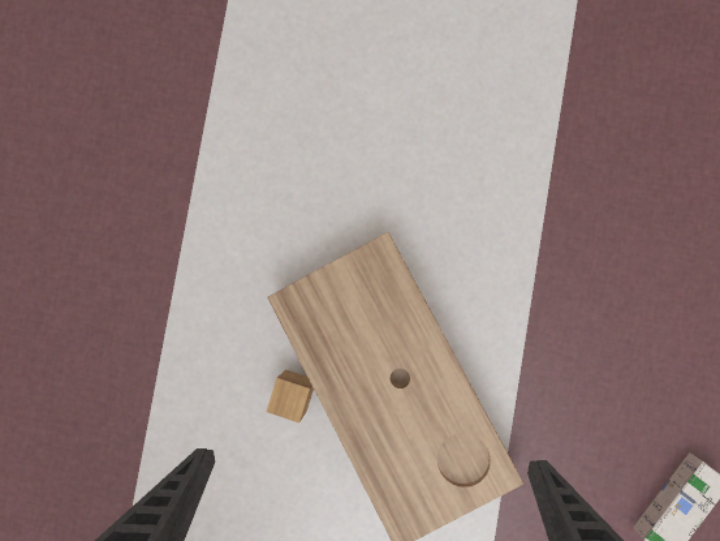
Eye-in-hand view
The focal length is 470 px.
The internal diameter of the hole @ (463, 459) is 3.8 centimetres.
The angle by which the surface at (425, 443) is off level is 0°.
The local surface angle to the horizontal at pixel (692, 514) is 0°.
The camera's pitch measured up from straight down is 6°.
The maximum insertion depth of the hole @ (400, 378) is 1.3 centimetres.
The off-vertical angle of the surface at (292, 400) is 90°.
